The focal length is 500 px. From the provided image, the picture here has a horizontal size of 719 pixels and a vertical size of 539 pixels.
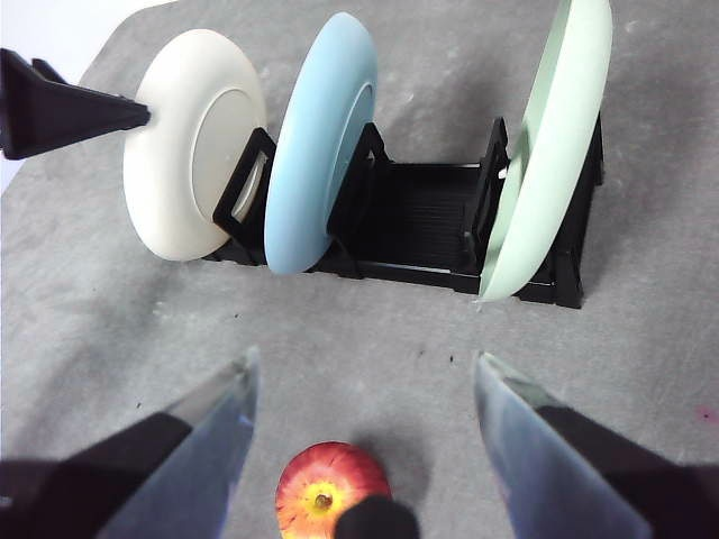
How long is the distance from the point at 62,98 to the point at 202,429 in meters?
0.30

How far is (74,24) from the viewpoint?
814mm

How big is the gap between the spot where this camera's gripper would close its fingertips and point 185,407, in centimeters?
5.0

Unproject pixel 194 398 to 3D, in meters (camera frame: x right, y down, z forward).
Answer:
(-0.035, 0.026, 0.101)

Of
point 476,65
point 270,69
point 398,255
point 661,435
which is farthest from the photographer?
point 270,69

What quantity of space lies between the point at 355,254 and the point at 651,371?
0.753 ft

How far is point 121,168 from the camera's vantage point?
0.67 metres

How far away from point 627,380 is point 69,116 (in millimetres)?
389

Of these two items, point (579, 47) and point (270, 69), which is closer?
point (579, 47)

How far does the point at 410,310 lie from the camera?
41.0 cm

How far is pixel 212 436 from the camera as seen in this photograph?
98mm

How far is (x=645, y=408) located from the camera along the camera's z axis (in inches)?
12.31

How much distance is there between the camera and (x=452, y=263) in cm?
40.7

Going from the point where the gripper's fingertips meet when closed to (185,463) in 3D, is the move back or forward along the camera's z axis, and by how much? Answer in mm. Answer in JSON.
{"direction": "back", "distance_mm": 46}

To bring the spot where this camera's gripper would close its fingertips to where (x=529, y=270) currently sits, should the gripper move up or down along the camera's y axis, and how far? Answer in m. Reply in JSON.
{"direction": "up", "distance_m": 0.025}

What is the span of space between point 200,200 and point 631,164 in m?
0.34

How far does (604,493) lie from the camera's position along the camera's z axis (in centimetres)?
7.5

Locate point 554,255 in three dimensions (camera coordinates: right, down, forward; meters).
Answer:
(0.112, -0.008, 0.307)

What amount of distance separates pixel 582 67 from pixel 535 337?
0.637ft

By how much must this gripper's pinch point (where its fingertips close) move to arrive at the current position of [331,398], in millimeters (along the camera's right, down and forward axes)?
(-29, 77, 267)

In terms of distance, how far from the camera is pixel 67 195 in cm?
69.2

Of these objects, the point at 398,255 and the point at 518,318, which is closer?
the point at 518,318

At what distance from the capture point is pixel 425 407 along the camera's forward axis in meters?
0.37

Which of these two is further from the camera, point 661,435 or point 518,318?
point 518,318

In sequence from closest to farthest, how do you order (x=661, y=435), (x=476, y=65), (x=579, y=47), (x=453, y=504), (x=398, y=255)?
(x=579, y=47) → (x=661, y=435) → (x=453, y=504) → (x=398, y=255) → (x=476, y=65)

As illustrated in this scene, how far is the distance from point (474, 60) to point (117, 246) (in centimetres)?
45.1

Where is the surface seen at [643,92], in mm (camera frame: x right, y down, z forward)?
(224, -144, 416)
